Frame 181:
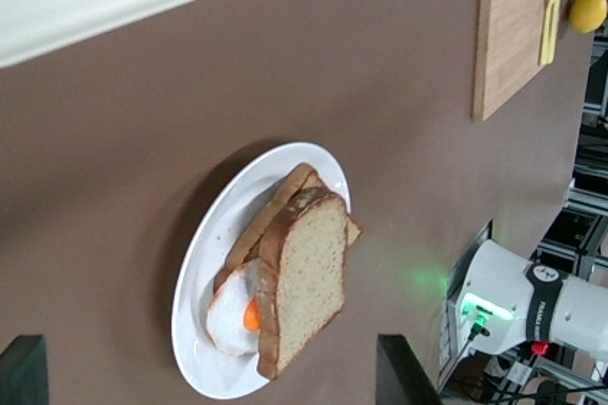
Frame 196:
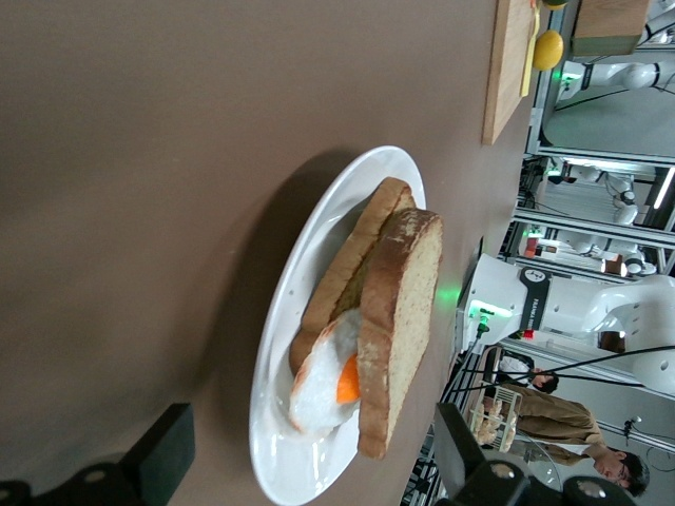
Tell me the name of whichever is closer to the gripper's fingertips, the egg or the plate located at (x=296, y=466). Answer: the egg
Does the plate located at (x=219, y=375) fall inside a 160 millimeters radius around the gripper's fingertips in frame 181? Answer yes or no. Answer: no
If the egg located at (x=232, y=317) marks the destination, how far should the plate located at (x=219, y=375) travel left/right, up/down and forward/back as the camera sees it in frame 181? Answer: 11 millimeters right; 51 millimeters up; 11 millimeters back
